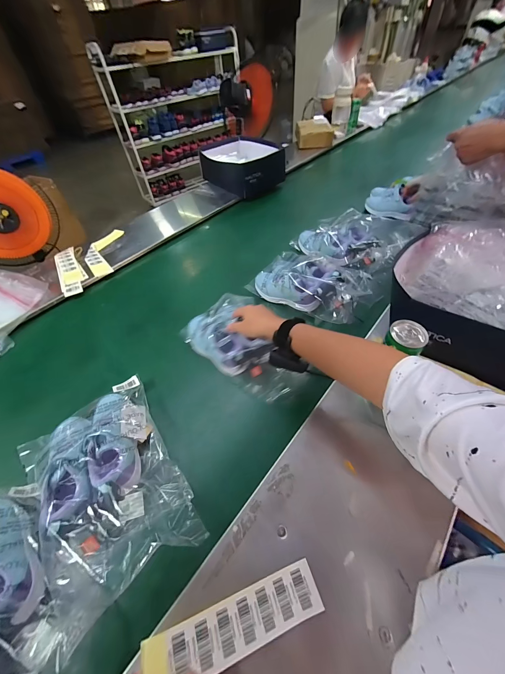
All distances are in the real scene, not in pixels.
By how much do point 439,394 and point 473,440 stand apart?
0.05m

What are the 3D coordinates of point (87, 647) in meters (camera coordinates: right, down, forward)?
(-0.207, 0.387, 0.320)

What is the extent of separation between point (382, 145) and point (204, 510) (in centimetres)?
194.6

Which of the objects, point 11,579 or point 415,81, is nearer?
point 11,579

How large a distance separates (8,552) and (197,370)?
39.4 cm

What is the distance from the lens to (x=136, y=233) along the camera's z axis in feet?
3.19

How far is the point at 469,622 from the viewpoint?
0.599 feet

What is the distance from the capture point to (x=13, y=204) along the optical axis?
0.85 metres

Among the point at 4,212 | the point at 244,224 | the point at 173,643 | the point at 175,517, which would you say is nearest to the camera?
the point at 173,643

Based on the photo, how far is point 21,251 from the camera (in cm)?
91.8

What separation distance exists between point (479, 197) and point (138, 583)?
1.02 meters

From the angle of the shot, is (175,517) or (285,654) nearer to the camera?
(285,654)

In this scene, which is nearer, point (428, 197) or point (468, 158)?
point (468, 158)

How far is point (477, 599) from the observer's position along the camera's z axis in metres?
0.18

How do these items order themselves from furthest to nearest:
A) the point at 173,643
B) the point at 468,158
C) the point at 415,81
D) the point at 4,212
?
the point at 415,81, the point at 4,212, the point at 468,158, the point at 173,643

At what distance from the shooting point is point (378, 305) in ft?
2.25

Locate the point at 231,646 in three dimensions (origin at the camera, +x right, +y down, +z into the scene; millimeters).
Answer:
(-23, 350, 290)

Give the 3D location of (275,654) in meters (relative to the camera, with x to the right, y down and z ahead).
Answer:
(0.026, 0.366, 0.296)

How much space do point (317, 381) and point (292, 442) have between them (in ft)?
0.41

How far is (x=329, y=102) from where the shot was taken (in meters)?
1.72

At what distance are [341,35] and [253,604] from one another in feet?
8.18

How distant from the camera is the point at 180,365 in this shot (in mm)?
610

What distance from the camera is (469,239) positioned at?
1.869 ft
